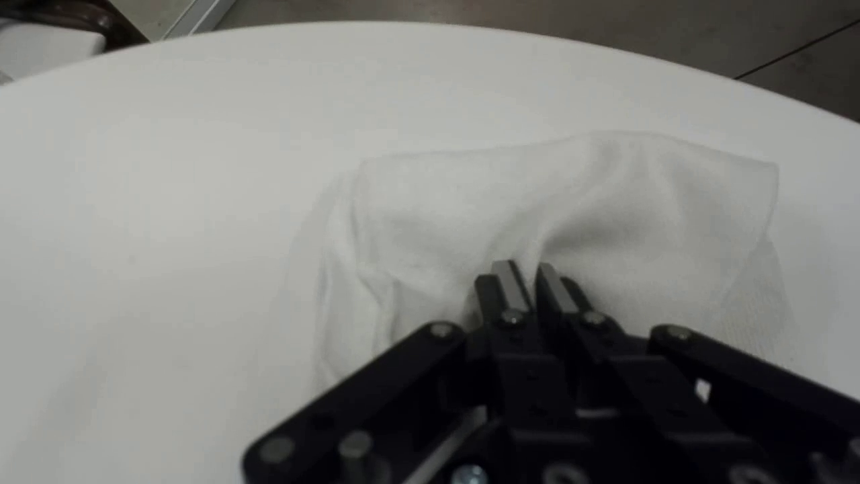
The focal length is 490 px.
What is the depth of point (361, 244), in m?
0.181
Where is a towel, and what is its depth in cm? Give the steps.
Location: (443, 202)
Opposite edges: (318, 273), (770, 239)
Size in the image = √((770 − 318)² + (273 − 239)²) = 453 px
Real size ≈ 15.9 cm
Distance from the camera = focal length × real size / size in the image = 490 × 15.9 / 453 = 17.2 cm
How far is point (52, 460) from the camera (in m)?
0.188
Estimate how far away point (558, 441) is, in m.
0.078
